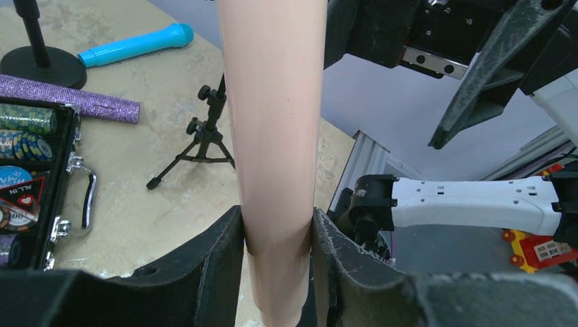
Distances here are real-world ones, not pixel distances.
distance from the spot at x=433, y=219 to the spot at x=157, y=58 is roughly 602 millimetres
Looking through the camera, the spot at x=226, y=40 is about 88 millimetres away.
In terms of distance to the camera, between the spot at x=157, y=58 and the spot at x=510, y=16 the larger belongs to the spot at x=157, y=58.
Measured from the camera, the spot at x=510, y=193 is 373 millimetres away.
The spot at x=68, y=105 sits 433 millimetres from the camera.
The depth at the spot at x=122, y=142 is 476 millimetres.
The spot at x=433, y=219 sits 414 millimetres from the camera.
